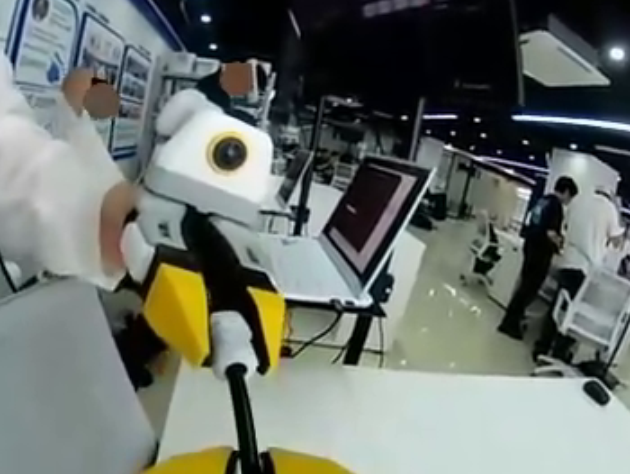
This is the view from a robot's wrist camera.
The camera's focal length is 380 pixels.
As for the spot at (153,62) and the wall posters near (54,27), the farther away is the spot at (153,62).
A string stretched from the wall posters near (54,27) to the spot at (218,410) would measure 7.5 feet.
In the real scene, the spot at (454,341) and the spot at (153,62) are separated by 12.6 feet, point to point.
